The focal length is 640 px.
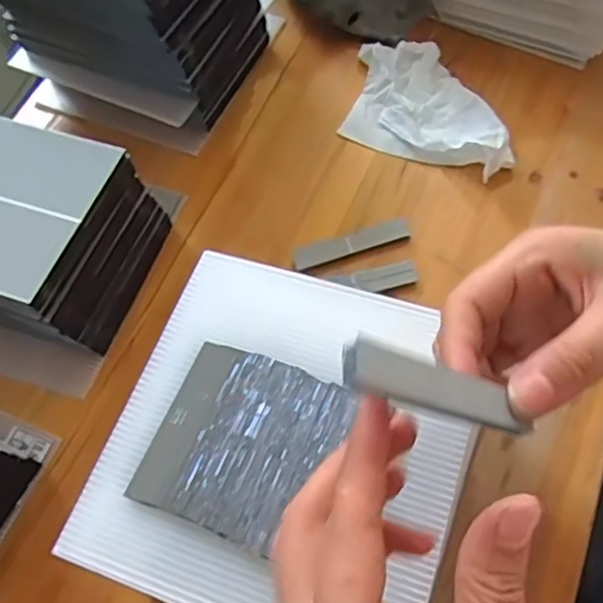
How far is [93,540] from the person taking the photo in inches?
11.50

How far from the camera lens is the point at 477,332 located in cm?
23.8

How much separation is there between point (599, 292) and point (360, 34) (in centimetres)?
35.9

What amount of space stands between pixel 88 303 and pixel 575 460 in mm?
300

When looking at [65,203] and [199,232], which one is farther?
[199,232]

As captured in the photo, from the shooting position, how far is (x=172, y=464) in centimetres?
30.1

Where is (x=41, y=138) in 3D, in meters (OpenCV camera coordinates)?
(-0.157, -0.099, 0.391)

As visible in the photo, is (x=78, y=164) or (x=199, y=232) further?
(x=199, y=232)

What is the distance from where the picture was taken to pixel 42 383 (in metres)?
0.42

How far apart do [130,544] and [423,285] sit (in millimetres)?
232

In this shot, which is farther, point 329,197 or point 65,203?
point 329,197

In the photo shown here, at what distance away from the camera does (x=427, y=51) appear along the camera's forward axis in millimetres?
486

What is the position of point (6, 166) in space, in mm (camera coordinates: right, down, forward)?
(-174, -80, 385)

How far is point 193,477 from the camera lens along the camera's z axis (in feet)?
0.97

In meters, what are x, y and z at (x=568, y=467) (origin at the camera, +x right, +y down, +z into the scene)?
(0.149, 0.092, 0.350)

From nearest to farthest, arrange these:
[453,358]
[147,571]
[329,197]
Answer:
[453,358] → [147,571] → [329,197]

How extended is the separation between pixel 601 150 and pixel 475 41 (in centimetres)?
13.9

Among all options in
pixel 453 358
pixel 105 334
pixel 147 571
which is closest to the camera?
pixel 453 358

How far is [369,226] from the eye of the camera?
437mm

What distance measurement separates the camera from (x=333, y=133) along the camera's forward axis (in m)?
0.48

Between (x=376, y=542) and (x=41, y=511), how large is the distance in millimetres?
270

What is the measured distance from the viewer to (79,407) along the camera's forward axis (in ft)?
1.35

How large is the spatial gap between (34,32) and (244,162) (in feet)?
0.59
